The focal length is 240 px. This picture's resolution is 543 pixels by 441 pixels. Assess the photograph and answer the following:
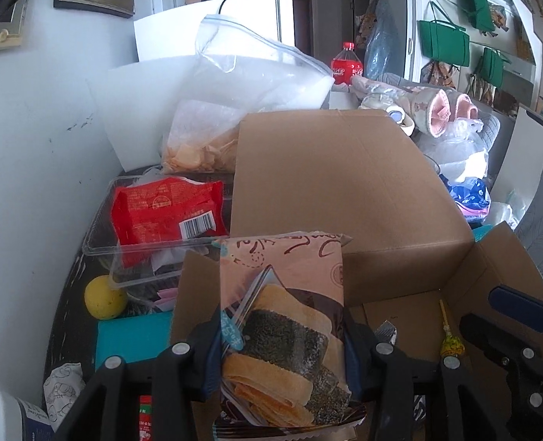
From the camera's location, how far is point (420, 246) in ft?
0.551

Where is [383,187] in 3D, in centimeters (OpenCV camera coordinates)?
(10.8, -3.4, 21.2)

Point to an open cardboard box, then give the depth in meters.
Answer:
[339,181], 0.218 meters

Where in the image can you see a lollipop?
(451, 345)

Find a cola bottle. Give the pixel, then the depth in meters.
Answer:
[345,67], 0.522 meters

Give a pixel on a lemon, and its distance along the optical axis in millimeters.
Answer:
(105, 296), 213 millimeters

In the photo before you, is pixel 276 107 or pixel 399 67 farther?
pixel 399 67

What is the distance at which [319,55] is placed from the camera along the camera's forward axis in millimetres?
2733

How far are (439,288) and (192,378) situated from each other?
0.906 ft

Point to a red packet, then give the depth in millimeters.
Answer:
[164,211], 256 millimeters

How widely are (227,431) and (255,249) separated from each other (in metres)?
0.077

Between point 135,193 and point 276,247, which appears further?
point 135,193

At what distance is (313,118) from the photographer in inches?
12.16

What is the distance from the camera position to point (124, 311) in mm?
233

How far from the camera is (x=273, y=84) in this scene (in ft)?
0.934

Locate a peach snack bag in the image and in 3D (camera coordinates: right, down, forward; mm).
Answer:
(281, 289), at (4, 27, 92)

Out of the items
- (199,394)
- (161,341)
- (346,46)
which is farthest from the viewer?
(346,46)

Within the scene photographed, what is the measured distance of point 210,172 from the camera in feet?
1.002

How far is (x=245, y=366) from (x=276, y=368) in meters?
0.012

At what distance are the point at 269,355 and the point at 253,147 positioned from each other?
0.229 metres

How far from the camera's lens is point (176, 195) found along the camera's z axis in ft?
0.876

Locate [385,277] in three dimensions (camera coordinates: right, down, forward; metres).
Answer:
(0.101, 0.049, 0.190)

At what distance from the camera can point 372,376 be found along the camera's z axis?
0.060m
